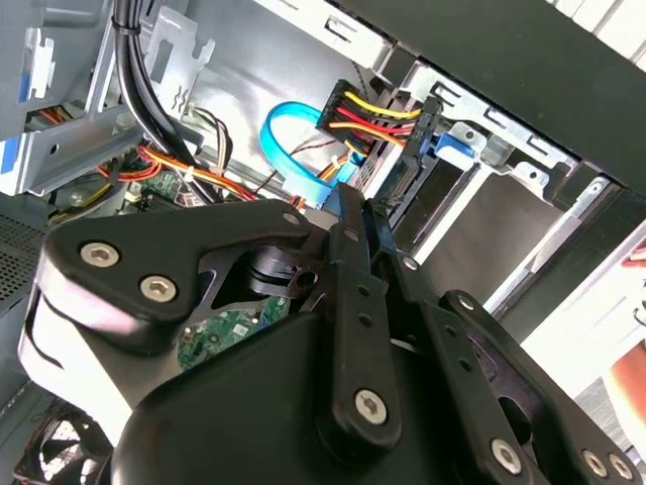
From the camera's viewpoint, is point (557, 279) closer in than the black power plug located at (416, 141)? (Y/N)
N
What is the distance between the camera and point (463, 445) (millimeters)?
It's about 65 millimeters away.
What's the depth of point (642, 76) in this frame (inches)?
Depth: 5.7 inches.
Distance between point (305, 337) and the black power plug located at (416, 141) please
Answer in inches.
They're about 3.7 inches apart.
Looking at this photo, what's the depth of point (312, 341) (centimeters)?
Point (312, 341) sits about 8.2 centimeters away.
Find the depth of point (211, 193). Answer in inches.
10.7 inches from the camera.
